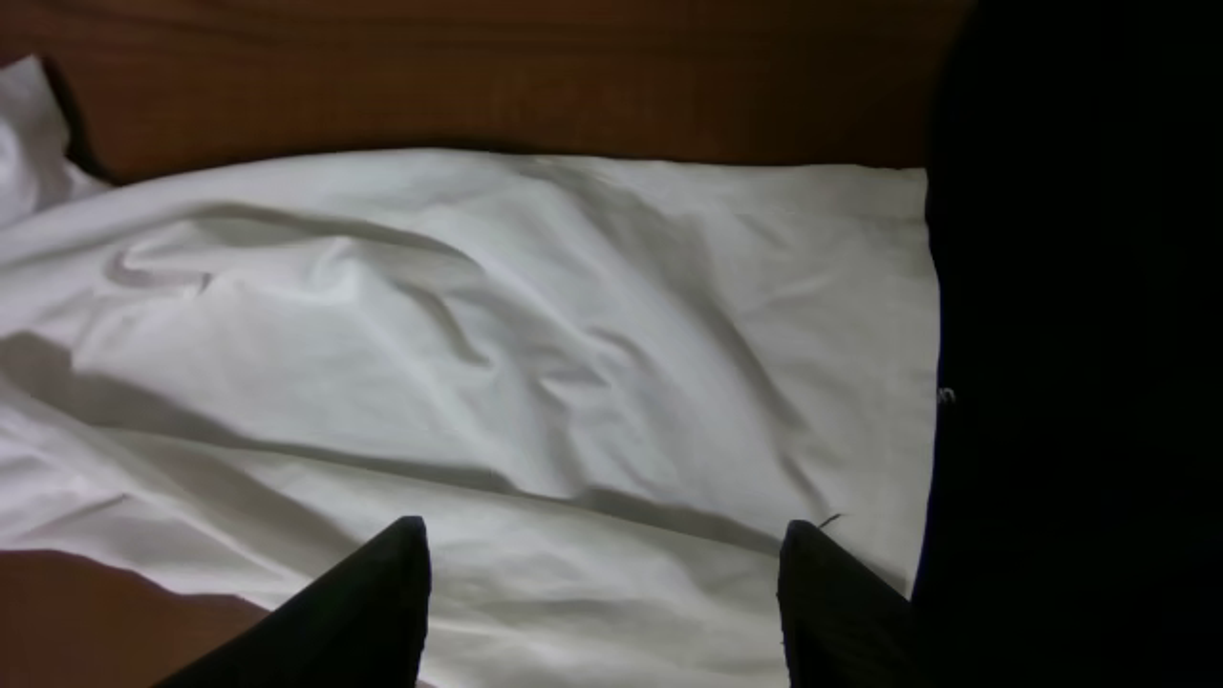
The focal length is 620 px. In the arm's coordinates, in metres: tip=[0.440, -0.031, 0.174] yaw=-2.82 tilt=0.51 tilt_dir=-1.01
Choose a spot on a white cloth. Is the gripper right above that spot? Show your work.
White cloth: pixel (576, 354)
Spot straight below the gripper: (661, 448)
Offset right in the image ~ -0.039 m
Offset up in the image ~ 0.041 m
Image right, in the arm's axes = (cos(yaw), sin(yaw)) = (cos(-2.82), sin(-2.82)) = (-0.949, -0.316)
Image up, in the arm's axes = (-sin(yaw), cos(yaw)) = (0.316, -0.949)
Move = offset right * image right + offset up * image up = -0.039 * (-0.949, -0.316) + 0.041 * (0.316, -0.949) = (0.050, -0.027) m
Goal = tip + move = (0.440, -0.031) + (0.050, -0.027) = (0.490, -0.058) m
Length of the move = sqrt(0.050**2 + (-0.027)**2) = 0.057 m
Lined up (within 0.02 m)? 0.057 >= 0.02, so no
